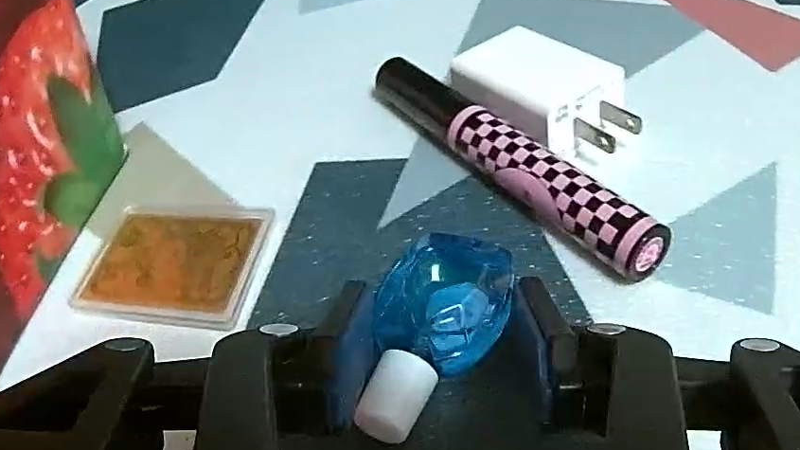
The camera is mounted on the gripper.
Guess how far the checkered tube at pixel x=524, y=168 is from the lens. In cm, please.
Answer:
20.4 centimeters.
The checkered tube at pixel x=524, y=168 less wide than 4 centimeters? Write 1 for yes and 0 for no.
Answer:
1
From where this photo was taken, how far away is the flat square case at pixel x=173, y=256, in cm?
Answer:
20.5 centimeters.
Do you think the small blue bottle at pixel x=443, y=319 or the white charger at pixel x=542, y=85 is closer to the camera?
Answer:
The small blue bottle.
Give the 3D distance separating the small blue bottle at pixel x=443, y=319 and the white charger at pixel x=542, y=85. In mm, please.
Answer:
108 millimeters.
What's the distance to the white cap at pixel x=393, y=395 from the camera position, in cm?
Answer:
12.2 centimeters.
